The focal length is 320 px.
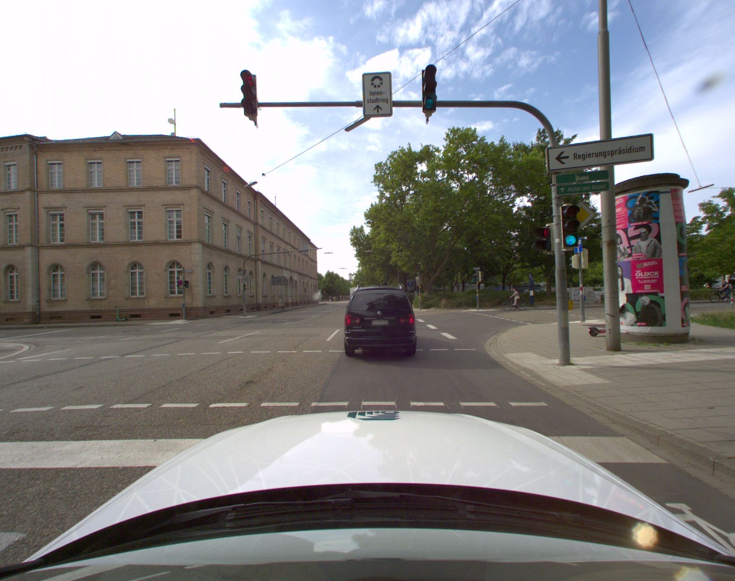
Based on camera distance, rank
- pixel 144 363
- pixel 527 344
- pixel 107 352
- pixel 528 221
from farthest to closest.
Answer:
pixel 528 221, pixel 107 352, pixel 527 344, pixel 144 363

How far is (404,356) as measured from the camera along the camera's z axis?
24.0 ft

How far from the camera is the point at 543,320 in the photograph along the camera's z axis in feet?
51.0

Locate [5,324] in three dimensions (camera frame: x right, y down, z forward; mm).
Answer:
(-27474, 2581, 24136)

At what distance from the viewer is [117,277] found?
24.3 meters

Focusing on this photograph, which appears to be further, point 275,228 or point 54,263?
point 275,228

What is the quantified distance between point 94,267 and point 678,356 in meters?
33.1

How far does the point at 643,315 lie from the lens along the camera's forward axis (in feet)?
25.6

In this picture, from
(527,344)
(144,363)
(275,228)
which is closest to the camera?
(144,363)

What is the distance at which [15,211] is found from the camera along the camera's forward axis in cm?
2430

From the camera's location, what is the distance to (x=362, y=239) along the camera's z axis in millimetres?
50891

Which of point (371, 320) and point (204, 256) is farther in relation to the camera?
point (204, 256)

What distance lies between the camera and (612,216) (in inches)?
284

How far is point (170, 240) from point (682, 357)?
28.7m

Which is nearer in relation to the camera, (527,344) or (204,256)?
(527,344)

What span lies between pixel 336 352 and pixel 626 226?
8069mm

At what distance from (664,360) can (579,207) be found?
3.35m

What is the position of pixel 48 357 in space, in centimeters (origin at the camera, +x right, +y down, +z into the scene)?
(-904, 189, 900)

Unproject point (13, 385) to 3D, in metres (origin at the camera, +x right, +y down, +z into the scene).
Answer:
(-6.55, 1.74, 5.88)

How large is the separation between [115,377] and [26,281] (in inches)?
1080

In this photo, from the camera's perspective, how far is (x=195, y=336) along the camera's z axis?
1290 cm

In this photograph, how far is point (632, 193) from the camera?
7.99 metres

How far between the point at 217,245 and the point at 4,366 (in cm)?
2084
